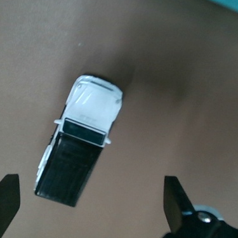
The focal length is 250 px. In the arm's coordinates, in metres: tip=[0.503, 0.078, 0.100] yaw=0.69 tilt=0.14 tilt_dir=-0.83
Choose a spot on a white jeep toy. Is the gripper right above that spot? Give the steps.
White jeep toy: pixel (86, 131)
Going straight down, the gripper lands at: (96, 144)
Offset right in the picture ≈ -0.009 m
Offset up in the picture ≈ 0.011 m
Picture right, in the arm's axes = (cos(yaw), sin(yaw)) = (cos(0.69), sin(0.69)) = (0.771, 0.637)
Picture up, in the arm's axes = (-sin(yaw), cos(yaw)) = (-0.637, 0.771)
Move = offset right × picture right + offset up × picture up = -0.009 × (0.771, 0.637) + 0.011 × (-0.637, 0.771) = (-0.014, 0.003) m
Goal = tip + move = (0.503, 0.078) + (-0.014, 0.003) = (0.489, 0.081) m
Length of the move = √((-0.014)² + 0.003²) = 0.014 m
Lined up (within 0.02 m)? 0.014 < 0.02, so yes
